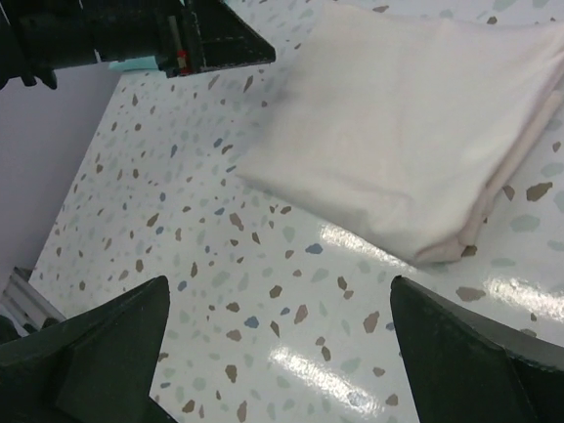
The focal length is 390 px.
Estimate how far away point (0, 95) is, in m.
0.635
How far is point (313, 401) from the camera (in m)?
0.348
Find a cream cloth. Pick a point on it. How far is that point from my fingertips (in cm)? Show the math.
Where the fingertips would meet: pixel (278, 286), depth ≈ 14.9 cm
Cream cloth: pixel (406, 117), depth ≈ 36.3 cm
Ahead = object depth − fingertip depth = 36.3 − 14.9 = 21.4 cm
Right of the fingertips ≈ 11.9 cm
Down from the fingertips ≈ -13.4 cm
Straight-line distance = √(ahead² + right² + down²) = √(21.4² + 11.9² + (-13.4)²) = 27.9 cm
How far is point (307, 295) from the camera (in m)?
0.381
